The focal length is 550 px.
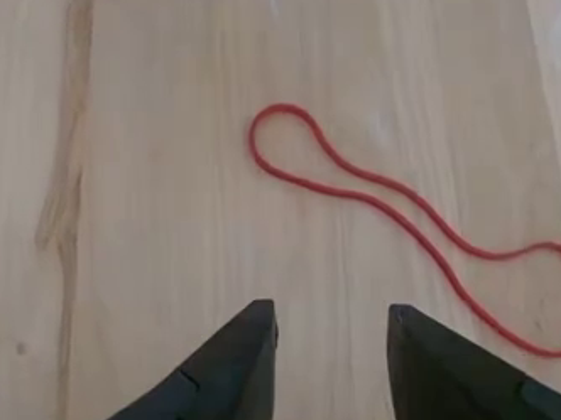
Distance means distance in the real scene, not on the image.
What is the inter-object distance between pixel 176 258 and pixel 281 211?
0.134 feet

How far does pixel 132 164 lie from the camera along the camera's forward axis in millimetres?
197

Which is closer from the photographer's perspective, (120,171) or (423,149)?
(120,171)

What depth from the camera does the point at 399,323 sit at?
0.326 ft

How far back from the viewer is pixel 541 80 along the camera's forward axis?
235mm

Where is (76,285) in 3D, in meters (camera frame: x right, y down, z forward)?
(-0.067, 0.025, 0.181)

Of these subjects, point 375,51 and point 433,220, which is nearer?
point 433,220

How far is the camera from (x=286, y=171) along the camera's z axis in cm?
20.5

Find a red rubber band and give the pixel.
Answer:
[418,226]

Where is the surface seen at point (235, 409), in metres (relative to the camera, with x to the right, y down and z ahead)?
(-0.005, 0.023, 0.063)

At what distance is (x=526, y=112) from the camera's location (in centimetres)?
22.9

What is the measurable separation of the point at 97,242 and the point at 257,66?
0.091 m

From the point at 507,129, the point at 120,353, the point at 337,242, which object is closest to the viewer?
the point at 120,353

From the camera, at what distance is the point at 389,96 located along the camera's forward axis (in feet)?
0.726

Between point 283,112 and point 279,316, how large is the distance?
78 mm

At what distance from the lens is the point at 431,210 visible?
0.208 m

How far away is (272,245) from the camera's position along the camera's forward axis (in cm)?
19.5

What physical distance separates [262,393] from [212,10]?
179 millimetres
